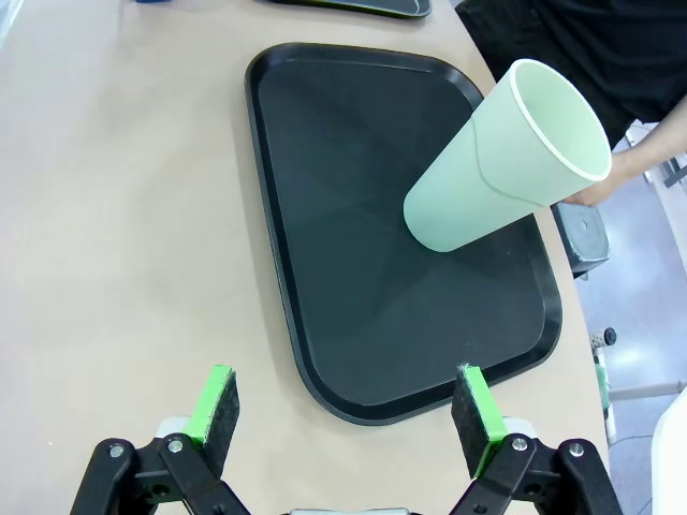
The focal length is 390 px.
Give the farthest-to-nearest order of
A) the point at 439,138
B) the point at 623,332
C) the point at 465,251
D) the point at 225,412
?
1. the point at 623,332
2. the point at 439,138
3. the point at 465,251
4. the point at 225,412

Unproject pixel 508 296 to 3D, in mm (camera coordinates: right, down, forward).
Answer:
(152, 28, 338)

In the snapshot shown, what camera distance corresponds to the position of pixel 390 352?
285 mm

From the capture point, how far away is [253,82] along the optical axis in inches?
12.23

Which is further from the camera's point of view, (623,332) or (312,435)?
(623,332)

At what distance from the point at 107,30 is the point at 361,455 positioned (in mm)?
461

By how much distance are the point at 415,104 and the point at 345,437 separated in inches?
12.64

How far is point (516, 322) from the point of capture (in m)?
0.333

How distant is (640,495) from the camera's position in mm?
1360

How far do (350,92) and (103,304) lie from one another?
28.7cm

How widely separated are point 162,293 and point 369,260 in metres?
0.158

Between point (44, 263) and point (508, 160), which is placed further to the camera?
point (44, 263)

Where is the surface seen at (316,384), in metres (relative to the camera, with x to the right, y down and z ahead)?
(-0.020, 0.080, 0.255)

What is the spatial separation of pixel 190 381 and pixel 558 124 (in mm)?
307

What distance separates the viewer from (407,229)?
324mm

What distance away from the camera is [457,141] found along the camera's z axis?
242mm

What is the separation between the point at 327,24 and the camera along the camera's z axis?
1.244 ft

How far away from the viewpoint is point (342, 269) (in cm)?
29.4

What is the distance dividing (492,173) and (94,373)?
28.9 centimetres

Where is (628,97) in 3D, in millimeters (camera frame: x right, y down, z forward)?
(370, -221, 372)

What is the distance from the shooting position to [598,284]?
1.616 meters

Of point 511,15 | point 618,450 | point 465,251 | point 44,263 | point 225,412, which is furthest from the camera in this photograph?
point 618,450
